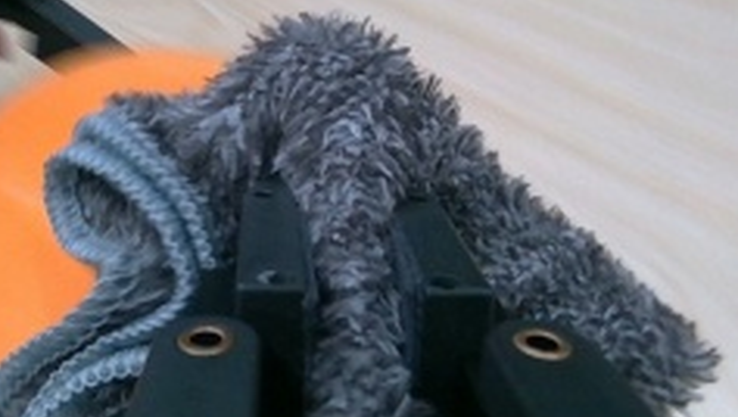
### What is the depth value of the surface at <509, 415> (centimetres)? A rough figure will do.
7

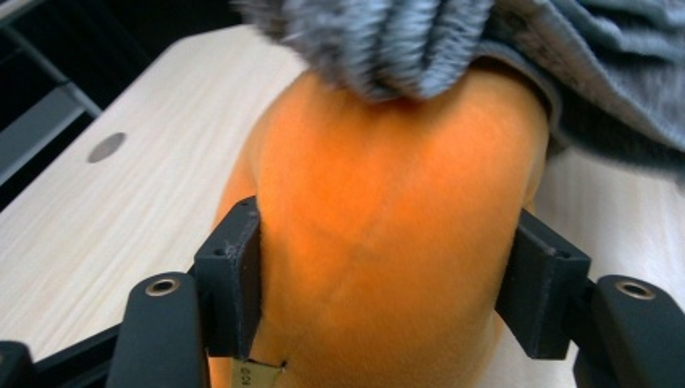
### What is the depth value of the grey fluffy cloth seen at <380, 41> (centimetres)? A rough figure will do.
6

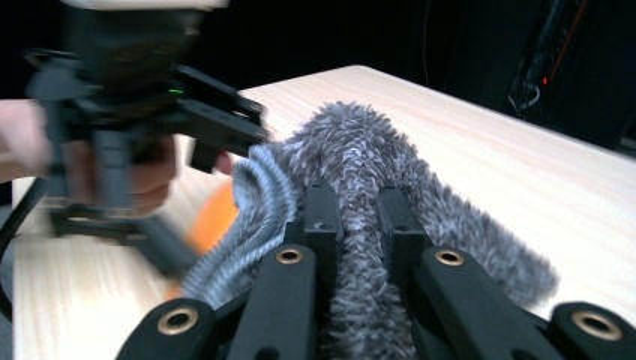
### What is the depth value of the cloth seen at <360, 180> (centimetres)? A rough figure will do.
10

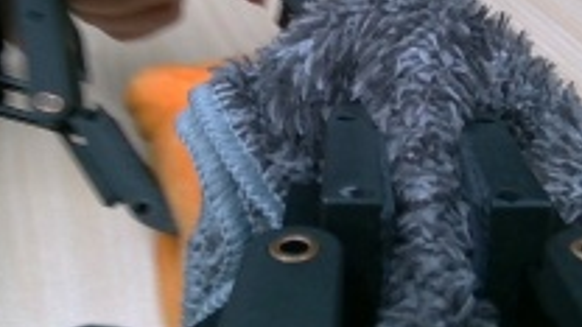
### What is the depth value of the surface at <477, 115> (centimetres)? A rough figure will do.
10

